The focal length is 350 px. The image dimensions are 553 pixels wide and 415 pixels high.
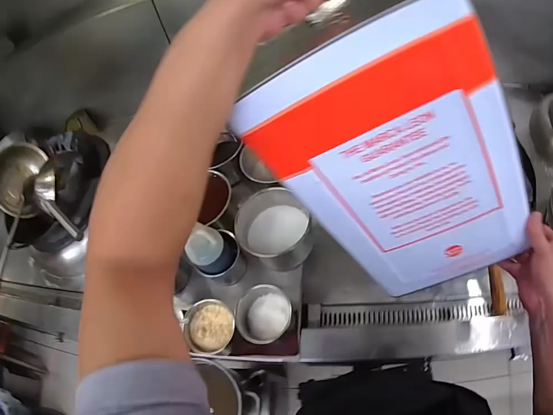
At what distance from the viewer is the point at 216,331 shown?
2.367 ft

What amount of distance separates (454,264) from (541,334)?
5.97 inches

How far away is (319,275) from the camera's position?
3.115ft

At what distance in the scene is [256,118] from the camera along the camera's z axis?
27.6 centimetres

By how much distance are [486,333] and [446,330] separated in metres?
0.14

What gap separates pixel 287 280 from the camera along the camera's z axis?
3.100 ft

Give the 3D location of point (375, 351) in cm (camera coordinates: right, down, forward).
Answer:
(21.8, 32.8, 71.5)

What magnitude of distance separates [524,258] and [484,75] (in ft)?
0.96

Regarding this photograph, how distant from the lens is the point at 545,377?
0.29 metres

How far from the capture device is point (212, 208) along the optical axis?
80.9cm

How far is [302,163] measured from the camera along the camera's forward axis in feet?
1.02

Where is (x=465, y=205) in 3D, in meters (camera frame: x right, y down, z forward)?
(0.196, -0.003, 0.324)

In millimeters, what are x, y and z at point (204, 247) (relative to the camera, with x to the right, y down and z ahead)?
(-153, 82, 717)

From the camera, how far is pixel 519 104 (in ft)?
3.33

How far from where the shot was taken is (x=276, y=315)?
28.64 inches

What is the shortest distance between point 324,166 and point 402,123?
0.266ft
